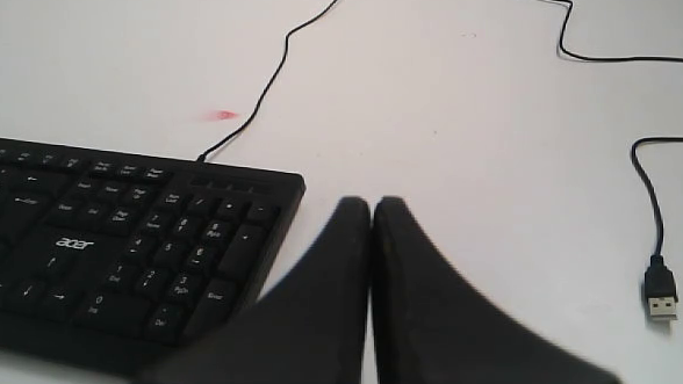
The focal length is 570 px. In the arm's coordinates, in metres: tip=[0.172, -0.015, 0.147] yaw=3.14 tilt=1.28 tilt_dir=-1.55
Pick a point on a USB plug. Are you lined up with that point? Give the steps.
USB plug: at (661, 291)
Spot straight below the gripper: below the picture
Offset right in the picture ≈ 0.150 m
Offset up in the picture ≈ 0.110 m
Picture right, in the arm's axes = (cos(yaw), sin(yaw)) = (cos(3.14), sin(3.14)) = (-1.000, 0.002)
Picture up, in the arm's axes = (-sin(yaw), cos(yaw)) = (-0.002, -1.000)
Move = offset right × picture right + offset up × picture up = 0.150 × (-1.000, 0.002) + 0.110 × (-0.002, -1.000) = (-0.150, -0.110) m
Target = tip + move = (0.172, -0.015) + (-0.150, -0.110) = (0.022, -0.125) m
Length of the move = √((-0.150)² + (-0.110)²) = 0.186 m
Lined up (within 0.02 m)? 0.186 ≥ 0.02, so no
